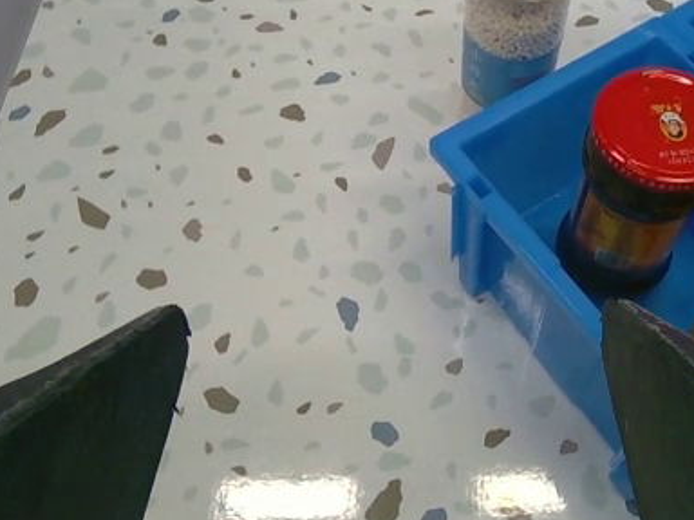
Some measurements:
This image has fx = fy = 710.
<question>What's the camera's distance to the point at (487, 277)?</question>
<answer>Roughly 392 millimeters.</answer>
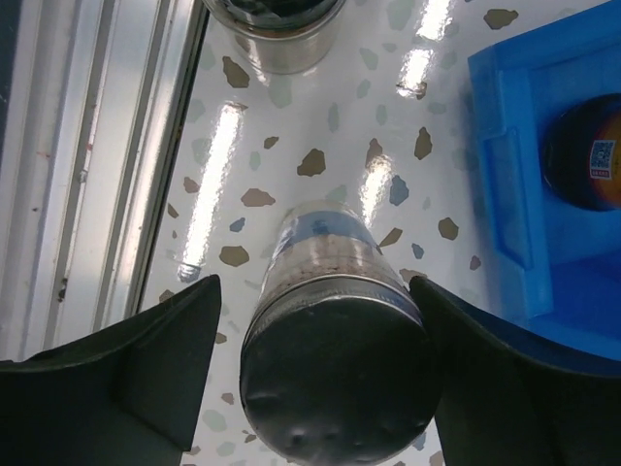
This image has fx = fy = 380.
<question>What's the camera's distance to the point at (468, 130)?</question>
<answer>Roughly 234 millimeters.</answer>
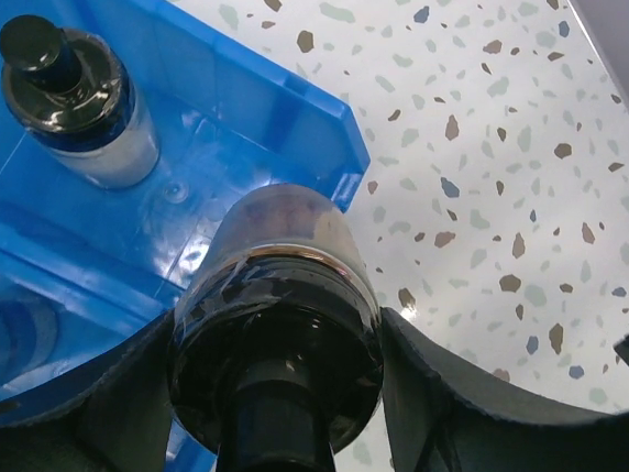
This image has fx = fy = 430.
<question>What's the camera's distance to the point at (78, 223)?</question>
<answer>Roughly 303 millimeters.</answer>
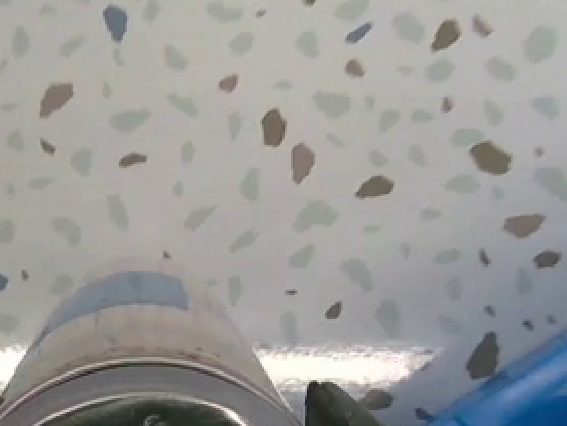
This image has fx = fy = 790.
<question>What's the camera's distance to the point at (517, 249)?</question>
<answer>Roughly 411 millimeters.</answer>
